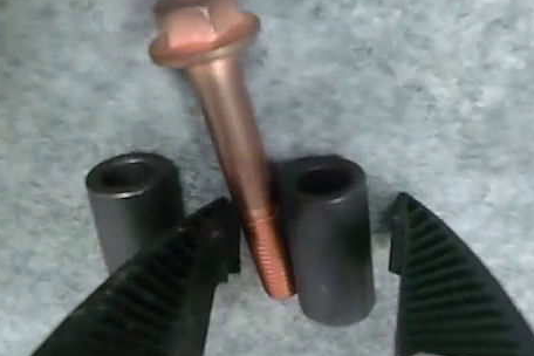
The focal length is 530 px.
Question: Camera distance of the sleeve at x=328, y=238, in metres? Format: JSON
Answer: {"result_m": 0.112}

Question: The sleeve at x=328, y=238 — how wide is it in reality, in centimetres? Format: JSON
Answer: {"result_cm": 1.9}

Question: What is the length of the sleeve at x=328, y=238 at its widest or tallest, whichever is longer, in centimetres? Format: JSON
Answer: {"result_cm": 4.0}

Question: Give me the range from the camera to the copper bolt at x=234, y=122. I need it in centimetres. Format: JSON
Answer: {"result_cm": 10.8}

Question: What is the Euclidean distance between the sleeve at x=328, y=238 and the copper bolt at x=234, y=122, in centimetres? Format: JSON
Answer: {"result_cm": 3.1}

